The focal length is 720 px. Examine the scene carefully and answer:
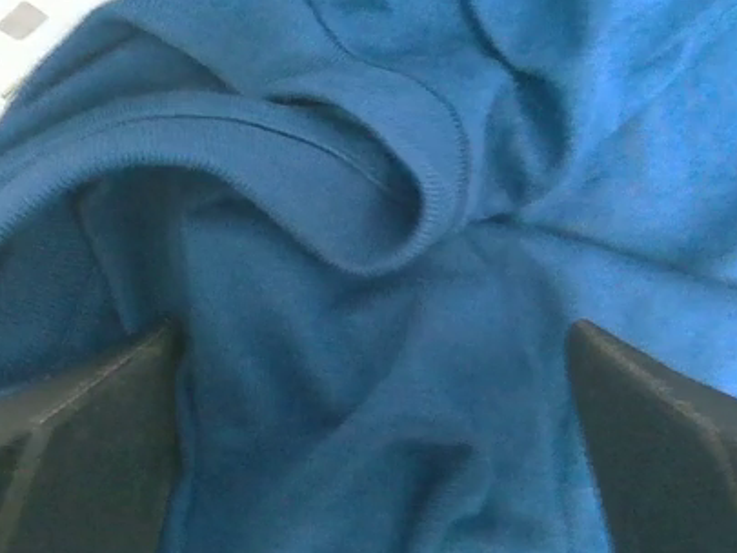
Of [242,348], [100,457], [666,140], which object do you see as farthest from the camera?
[666,140]

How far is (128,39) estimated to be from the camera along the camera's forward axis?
4.62 inches

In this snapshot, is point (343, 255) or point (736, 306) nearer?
point (343, 255)

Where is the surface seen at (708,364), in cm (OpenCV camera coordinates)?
(7.3, 1.9, 15.1)

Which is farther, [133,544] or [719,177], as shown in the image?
[719,177]

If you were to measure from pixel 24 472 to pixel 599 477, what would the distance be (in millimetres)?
94

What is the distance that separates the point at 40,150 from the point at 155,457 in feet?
0.19

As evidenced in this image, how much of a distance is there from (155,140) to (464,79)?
58 millimetres

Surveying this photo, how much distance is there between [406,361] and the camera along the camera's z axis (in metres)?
0.14

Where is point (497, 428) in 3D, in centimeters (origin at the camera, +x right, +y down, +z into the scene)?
(2.5, 2.9, 13.9)

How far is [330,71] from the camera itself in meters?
0.12

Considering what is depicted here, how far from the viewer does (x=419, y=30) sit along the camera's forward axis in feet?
0.43

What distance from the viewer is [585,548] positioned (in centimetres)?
13.9

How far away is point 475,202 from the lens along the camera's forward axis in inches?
5.51

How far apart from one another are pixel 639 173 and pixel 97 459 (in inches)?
4.70

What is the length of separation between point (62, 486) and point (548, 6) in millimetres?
111

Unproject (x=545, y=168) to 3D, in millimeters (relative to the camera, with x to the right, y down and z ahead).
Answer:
(34, -21, 138)

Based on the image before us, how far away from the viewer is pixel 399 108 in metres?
0.12

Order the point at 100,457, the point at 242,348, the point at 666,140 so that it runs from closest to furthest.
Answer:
1. the point at 100,457
2. the point at 242,348
3. the point at 666,140

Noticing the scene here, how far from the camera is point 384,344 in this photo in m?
0.14

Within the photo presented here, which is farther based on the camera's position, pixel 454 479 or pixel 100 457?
pixel 454 479

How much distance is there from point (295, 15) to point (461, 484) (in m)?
0.09

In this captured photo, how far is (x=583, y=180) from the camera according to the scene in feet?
0.49
